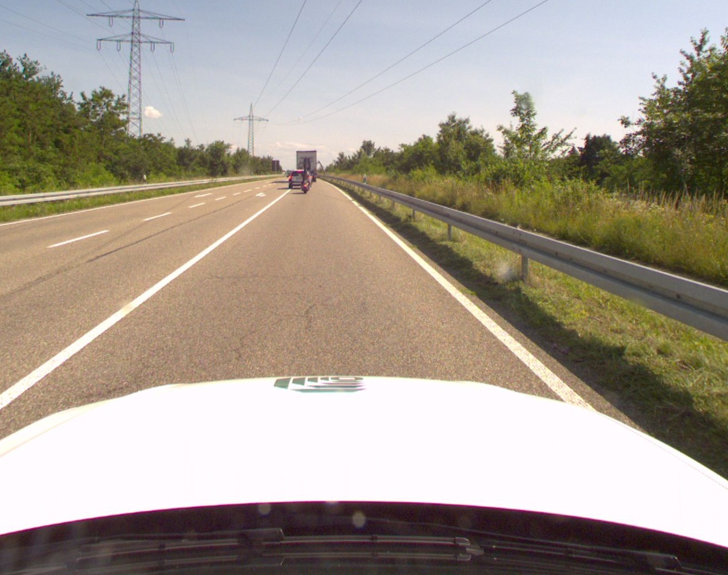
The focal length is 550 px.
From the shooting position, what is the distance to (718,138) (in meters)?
19.8

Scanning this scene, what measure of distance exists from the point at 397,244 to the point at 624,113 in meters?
13.6

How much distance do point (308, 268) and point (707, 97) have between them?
2147 cm

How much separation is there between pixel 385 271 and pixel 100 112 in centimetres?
4337

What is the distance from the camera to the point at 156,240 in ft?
37.7

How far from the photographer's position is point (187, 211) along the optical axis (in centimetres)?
1911

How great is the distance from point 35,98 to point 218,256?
3458 centimetres

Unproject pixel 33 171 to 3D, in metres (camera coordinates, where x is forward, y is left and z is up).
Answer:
(28.95, 18.96, 6.34)

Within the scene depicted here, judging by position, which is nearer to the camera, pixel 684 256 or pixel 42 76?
pixel 684 256

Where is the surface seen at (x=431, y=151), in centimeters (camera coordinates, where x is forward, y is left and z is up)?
(4496, -543, 1115)

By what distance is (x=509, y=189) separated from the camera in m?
19.4

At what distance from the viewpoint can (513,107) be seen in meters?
24.1

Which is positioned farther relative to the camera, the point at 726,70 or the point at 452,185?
the point at 452,185

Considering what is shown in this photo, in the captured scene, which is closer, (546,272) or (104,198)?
(546,272)

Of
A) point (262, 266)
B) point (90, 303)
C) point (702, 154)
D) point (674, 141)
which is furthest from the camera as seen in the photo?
point (702, 154)

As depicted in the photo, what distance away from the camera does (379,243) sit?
36.2 ft

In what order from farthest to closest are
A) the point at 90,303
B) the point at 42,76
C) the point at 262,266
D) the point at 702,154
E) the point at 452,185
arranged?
the point at 42,76 > the point at 452,185 > the point at 702,154 > the point at 262,266 > the point at 90,303

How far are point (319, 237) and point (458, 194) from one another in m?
12.7

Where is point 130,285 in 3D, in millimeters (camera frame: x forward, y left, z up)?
(7131, 3115, 25)

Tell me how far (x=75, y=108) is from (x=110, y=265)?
4234 centimetres

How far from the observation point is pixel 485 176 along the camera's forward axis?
26957 millimetres

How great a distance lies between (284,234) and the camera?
1251 centimetres

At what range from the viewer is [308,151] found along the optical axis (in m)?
67.5
